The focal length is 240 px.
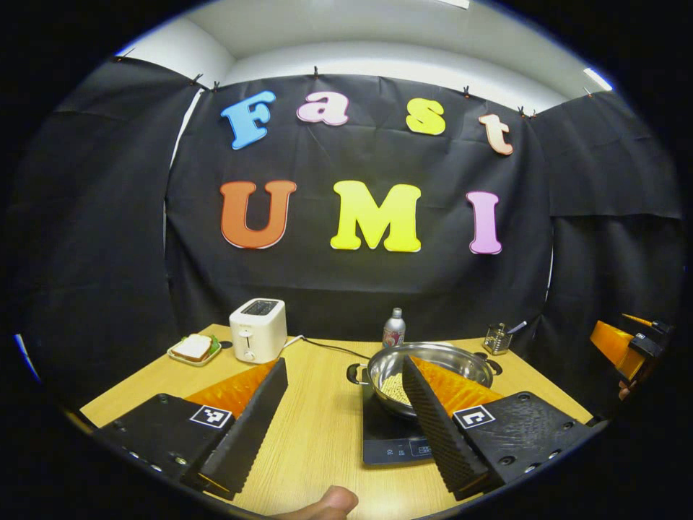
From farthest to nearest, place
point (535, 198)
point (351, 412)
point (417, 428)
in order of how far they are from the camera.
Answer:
1. point (535, 198)
2. point (351, 412)
3. point (417, 428)

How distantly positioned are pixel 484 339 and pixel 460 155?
0.865 meters

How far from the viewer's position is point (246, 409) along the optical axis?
7.4cm

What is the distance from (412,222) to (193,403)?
0.874m

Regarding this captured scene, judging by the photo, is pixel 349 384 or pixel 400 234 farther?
pixel 400 234

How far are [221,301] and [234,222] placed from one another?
1.198 ft

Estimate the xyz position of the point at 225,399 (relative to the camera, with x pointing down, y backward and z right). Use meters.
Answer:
(0.075, -0.080, -0.058)

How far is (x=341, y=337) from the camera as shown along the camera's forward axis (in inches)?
33.17

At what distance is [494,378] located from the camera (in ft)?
1.430

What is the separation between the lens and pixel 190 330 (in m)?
0.822

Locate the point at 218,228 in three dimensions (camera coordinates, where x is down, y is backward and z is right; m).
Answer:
(-0.147, -0.829, -0.521)

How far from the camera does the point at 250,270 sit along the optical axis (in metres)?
0.841

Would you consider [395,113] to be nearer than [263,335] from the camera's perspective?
No

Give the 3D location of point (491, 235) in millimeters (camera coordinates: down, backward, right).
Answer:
(-120, -816, 597)

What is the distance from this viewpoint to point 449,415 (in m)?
0.068

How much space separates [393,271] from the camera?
846 mm

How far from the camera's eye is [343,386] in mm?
478

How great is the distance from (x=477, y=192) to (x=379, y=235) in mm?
479

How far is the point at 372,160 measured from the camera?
0.833m

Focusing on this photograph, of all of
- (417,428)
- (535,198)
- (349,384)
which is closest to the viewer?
(417,428)

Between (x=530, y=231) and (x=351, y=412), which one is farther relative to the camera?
(x=530, y=231)

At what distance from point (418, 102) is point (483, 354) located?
1.222 metres

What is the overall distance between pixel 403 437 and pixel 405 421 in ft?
0.148
